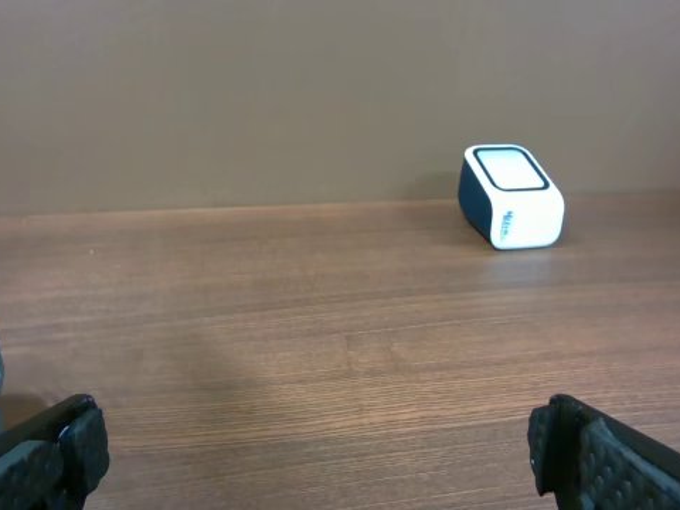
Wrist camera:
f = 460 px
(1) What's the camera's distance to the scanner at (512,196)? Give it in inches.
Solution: 20.0
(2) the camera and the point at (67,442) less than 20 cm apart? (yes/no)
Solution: Yes
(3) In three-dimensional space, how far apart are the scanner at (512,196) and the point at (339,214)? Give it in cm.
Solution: 21.0
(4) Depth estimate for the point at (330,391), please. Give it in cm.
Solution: 33.0
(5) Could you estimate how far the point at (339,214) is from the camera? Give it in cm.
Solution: 59.9
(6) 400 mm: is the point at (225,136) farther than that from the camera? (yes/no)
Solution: Yes
